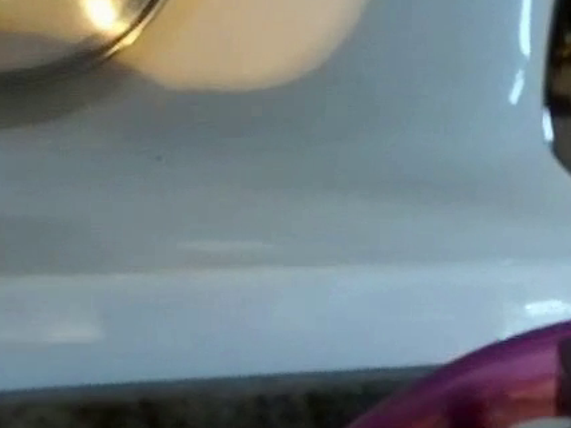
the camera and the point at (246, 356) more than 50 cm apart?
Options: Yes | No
No
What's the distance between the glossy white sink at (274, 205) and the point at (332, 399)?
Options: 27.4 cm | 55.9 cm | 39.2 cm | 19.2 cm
19.2 cm
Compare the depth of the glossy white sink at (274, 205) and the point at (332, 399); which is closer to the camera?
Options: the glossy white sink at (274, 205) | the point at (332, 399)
the point at (332, 399)
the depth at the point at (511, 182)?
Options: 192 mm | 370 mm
370 mm
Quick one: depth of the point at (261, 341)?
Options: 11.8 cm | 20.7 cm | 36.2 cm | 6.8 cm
20.7 cm
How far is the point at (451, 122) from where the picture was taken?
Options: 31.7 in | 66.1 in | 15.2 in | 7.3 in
15.2 in
